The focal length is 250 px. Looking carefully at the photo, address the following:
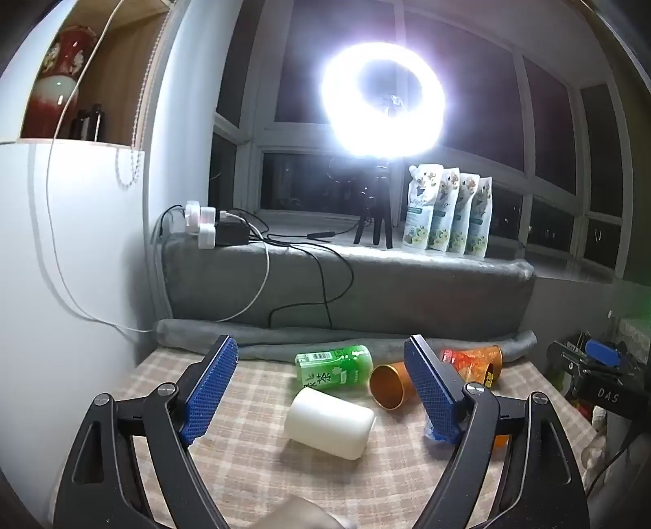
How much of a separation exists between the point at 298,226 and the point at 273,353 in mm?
760

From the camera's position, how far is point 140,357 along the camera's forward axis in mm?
408

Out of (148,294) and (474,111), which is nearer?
(148,294)

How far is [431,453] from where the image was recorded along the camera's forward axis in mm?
241

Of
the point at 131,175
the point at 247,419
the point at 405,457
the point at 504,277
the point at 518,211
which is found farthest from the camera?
the point at 518,211

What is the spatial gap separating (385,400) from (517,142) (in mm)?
1595

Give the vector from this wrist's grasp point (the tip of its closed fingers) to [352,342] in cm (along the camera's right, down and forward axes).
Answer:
(5.7, 9.1, 30.2)

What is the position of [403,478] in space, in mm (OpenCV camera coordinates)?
(97, 246, 209)

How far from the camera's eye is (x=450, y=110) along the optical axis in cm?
98.4

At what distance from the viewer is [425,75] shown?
39.2 cm

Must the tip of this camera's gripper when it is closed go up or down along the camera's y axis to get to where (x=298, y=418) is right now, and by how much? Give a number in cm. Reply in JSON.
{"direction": "down", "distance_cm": 13.0}

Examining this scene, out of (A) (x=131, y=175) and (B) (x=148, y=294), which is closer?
(A) (x=131, y=175)

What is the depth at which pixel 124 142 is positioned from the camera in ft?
0.995

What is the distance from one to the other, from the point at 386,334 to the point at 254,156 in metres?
0.987

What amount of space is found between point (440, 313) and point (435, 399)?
1.396 feet

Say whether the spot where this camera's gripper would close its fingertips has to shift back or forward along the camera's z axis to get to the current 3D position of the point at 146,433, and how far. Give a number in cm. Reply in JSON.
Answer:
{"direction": "back", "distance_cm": 8.2}

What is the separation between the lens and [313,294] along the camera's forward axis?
44.3 centimetres

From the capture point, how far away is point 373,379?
0.365 meters

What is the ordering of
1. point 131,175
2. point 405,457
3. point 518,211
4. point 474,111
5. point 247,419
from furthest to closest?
point 518,211 > point 474,111 > point 131,175 > point 247,419 > point 405,457

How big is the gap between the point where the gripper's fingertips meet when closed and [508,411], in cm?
9.8

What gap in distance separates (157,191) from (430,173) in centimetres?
63.8

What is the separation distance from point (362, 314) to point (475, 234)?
0.413 m

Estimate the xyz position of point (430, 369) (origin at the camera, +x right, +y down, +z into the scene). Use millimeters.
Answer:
(42, 38, 84)

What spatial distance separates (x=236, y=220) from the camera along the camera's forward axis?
1.470 ft

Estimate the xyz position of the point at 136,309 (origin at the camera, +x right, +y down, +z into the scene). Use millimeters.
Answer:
(-377, 80, 409)

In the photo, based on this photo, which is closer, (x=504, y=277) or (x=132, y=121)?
(x=132, y=121)

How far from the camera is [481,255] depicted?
23.02 inches
